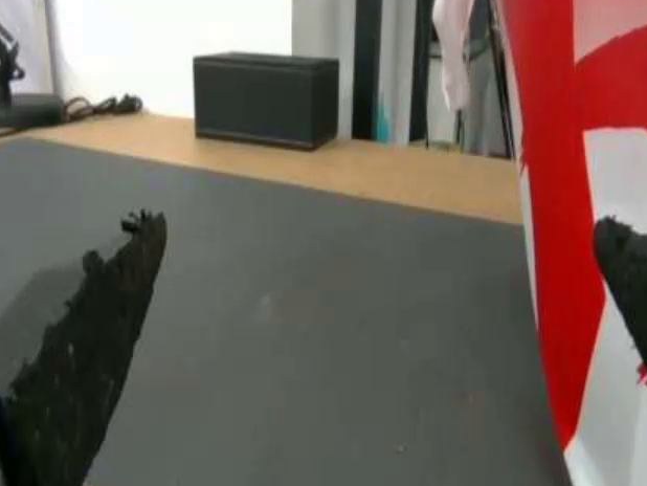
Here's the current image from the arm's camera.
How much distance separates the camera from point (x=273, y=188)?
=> Looks like 60.8 cm.
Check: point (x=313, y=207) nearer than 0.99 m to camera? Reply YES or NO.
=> YES
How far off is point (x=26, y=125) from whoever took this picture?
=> 84.6 cm, roughly.
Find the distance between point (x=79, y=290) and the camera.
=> Around 9.1 cm.
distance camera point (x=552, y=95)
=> 20.9 cm, roughly.
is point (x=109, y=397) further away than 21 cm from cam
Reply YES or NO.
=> NO
